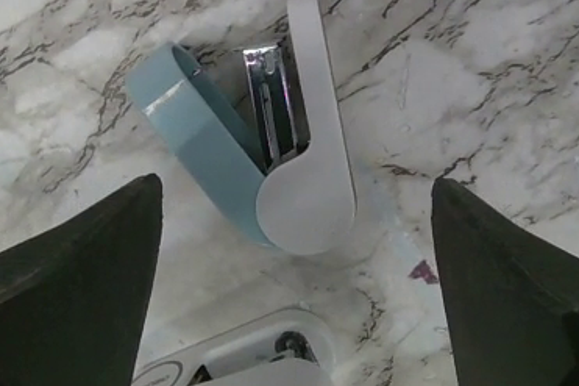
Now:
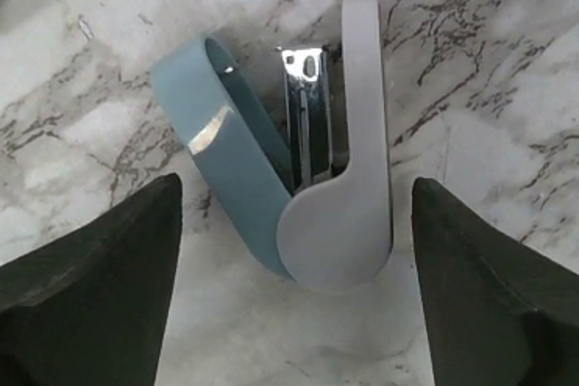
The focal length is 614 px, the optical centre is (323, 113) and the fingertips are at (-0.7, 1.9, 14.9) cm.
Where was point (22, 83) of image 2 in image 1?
[15, 11]
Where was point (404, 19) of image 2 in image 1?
out of view
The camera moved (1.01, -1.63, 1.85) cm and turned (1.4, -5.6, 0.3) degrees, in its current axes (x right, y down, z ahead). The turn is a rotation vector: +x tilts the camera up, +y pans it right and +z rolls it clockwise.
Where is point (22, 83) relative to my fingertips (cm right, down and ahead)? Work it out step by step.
In image 1: (15, 11)
Lens distortion: small
Without the rotation = (15, 11) rotated by (-1.4, 5.6, -0.3) degrees = (87, 32)
Parallax in x = 87 - 22 = 65 px
Pixels from centre = 87 - 323 = -236 px
Depth = (focal length * move right - pixels from centre * move ahead) / parallax = (614 * 1.01 - (-236) * 1.85) / 65 = (620.14 - (-436.6)) / 65 = 1056.74 / 65 = 16.3 cm
Right of the camera = (x - centre x) * depth / focal length = (22 - 323) * 16.3 / 614 = -8.0 cm
Down from the camera = (y - centre y) * depth / focal length = (83 - 113) * 16.3 / 614 = -0.8 cm
Offset = (right, down, depth) - fingertips = (-8.0, -0.8, 16.3) - (-0.7, 1.9, 14.9) = (-7.3, -2.7, 1.4) cm
Between the fingers? no
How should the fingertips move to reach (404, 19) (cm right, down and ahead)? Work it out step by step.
In image 1: out of view, so can't triangulate
Depth: about 15.5 cm
Right of the camera = (x - centre x) * depth / focal length = (404 - 323) * 15.5 / 614 = 2.0 cm
Down from the camera = (y - centre y) * depth / focal length = (19 - 113) * 15.5 / 614 = -2.4 cm
Offset = (right, down, depth) - fingertips = (2.0, -2.4, 15.5) - (-0.7, 1.9, 14.9) = (2.7, -4.3, 0.6) cm
Between the fingers? no
